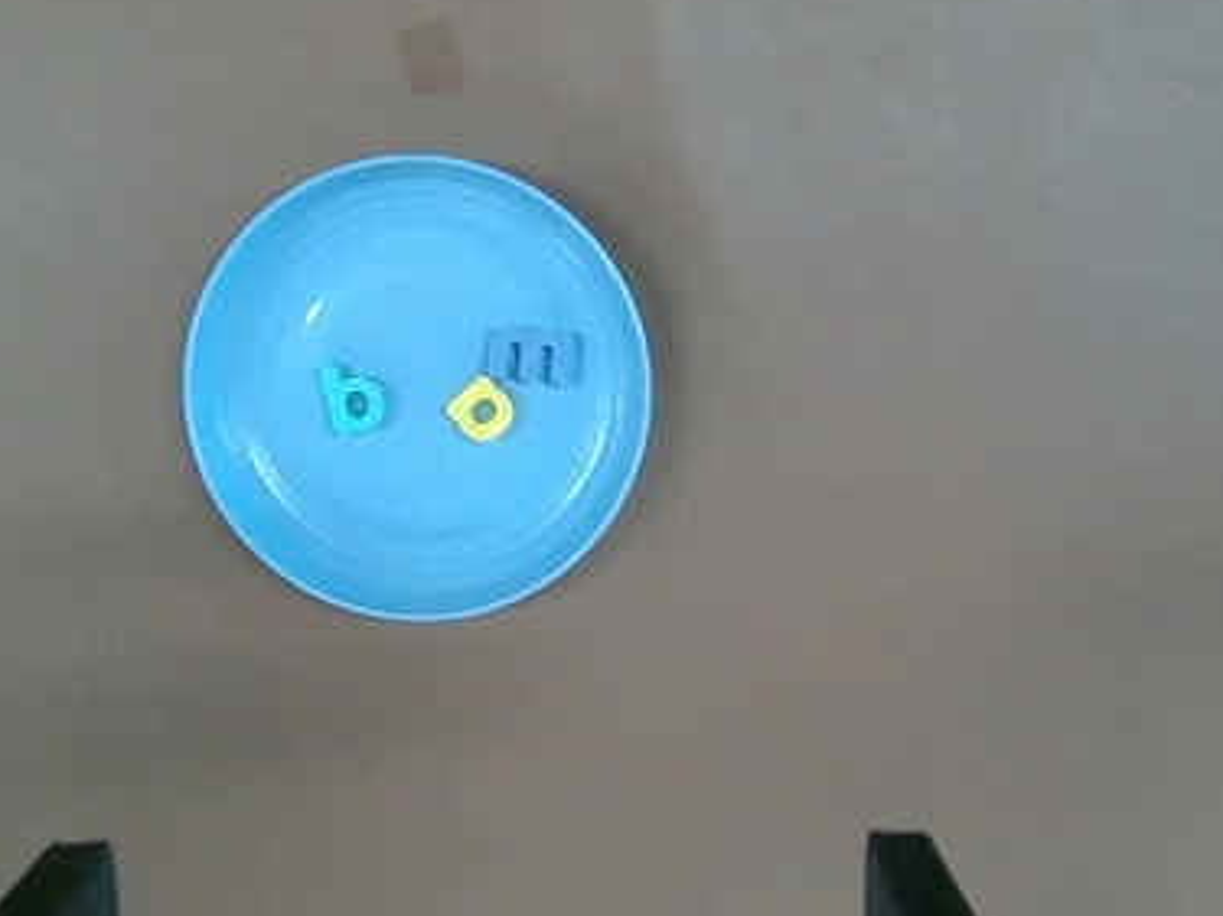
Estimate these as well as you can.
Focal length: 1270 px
width (the blue plate @ <406, 278>): 19.7 centimeters
the blue plate @ <406, 278> distance to camera: 54.9 centimeters
